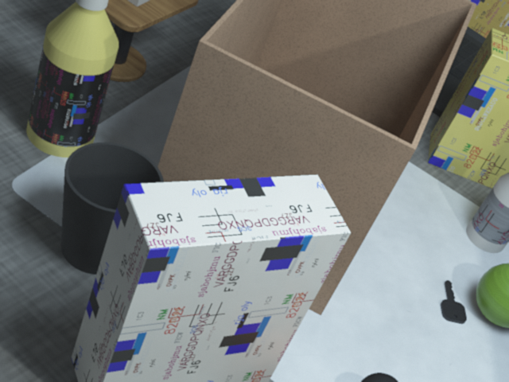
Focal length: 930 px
How far into the scene is the box at pixel (207, 279), counting from the camera?
Answer: Approximately 25.8 inches.
Tell me the distance between the key at pixel (452, 306) and the cup at pixel (102, 188).
Answer: Around 15.0 inches, point to point.
Quick one: depth of the cup at pixel (102, 188)?
Answer: Close to 34.0 inches.
Measure the spot at (134, 348) to the box at pixel (207, 279), straight line.
Answer: About 3.2 inches apart.
